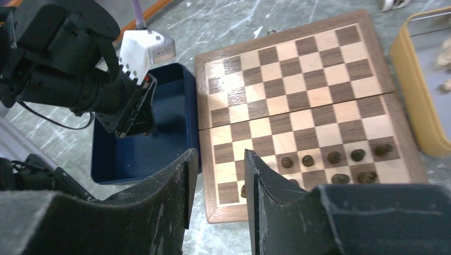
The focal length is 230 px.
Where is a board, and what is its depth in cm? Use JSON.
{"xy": [296, 98], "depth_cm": 34.6}
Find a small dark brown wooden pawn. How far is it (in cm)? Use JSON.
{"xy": [287, 162], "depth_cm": 31.8}
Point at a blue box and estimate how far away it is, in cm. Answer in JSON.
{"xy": [128, 158], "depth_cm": 43.2}
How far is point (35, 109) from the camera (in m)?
0.547
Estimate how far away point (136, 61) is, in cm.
30.0
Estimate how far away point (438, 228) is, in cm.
3.1
